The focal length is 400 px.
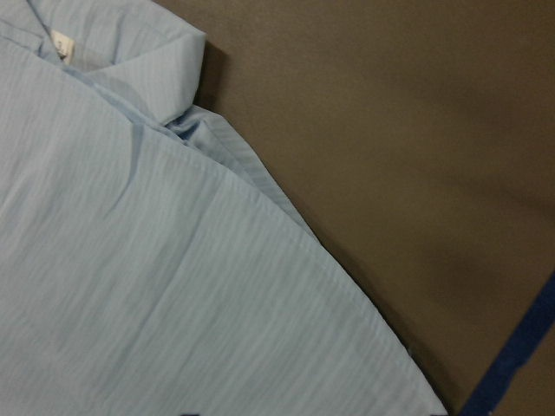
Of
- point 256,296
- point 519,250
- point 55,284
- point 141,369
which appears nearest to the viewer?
point 519,250

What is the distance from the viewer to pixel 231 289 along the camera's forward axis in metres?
0.21

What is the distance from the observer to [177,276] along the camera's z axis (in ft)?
0.72

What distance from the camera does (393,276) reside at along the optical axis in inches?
7.15

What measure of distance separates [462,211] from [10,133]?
0.29m

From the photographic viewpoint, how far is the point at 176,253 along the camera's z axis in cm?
22.1

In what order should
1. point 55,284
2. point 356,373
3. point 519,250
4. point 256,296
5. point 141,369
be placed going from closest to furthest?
point 519,250
point 356,373
point 256,296
point 141,369
point 55,284

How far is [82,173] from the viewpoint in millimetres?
249

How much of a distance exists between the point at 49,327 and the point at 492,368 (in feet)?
0.82

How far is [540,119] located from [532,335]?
8.7 centimetres

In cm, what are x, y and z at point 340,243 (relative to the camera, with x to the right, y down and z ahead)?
(2.9, 1.8, 19.1)

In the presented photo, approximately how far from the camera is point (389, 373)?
6.97 inches

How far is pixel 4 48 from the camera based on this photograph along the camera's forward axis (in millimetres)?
277

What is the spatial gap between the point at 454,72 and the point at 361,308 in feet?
0.37

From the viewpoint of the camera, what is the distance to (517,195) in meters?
0.16

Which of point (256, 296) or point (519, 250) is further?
point (256, 296)

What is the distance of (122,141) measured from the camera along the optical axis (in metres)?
0.23

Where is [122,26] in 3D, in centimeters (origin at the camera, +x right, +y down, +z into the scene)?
(-9.4, -10.9, 24.1)

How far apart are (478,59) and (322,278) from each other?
0.12 meters

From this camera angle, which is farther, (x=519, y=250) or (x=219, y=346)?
(x=219, y=346)

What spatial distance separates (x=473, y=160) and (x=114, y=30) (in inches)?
8.46

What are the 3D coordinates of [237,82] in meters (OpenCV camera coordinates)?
(-0.022, -0.066, 0.214)

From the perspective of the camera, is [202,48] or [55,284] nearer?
[202,48]
